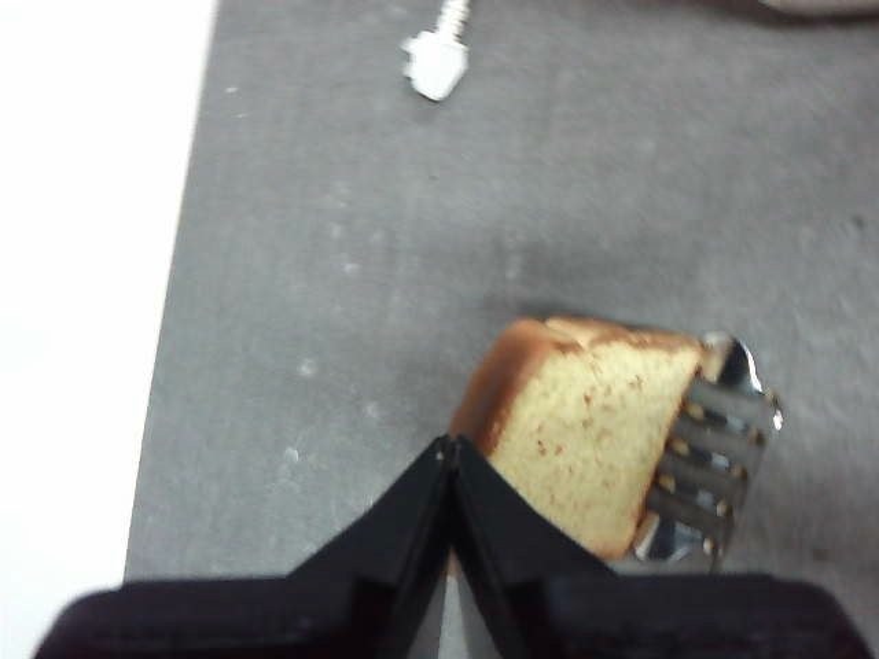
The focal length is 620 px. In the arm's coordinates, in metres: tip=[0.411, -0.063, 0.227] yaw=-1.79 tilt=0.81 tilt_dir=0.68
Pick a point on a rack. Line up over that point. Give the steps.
Rack: at (701, 468)
Spot straight below the gripper: (734, 424)
Offset right in the picture ≈ -0.016 m
Offset up in the picture ≈ -0.022 m
Picture right, in the arm's axes = (cos(yaw), sin(yaw)) = (cos(-1.79), sin(-1.79)) = (-0.217, -0.976)
Picture up, in the arm's axes = (-sin(yaw), cos(yaw)) = (0.976, -0.217)
Move = offset right × picture right + offset up × picture up = -0.016 × (-0.217, -0.976) + (-0.022) × (0.976, -0.217) = (-0.018, 0.020) m
Goal = tip + move = (0.411, -0.063) + (-0.018, 0.020) = (0.393, -0.043) m
Length of the move = √((-0.018)² + 0.020²) = 0.027 m
Already lined up (within 0.02 m)? 0.027 ≥ 0.02, so no
